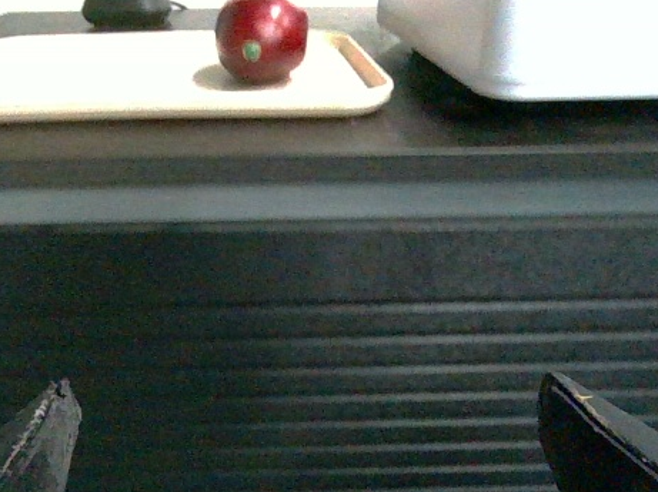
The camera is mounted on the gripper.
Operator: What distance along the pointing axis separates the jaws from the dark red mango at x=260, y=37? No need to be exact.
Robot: 30cm
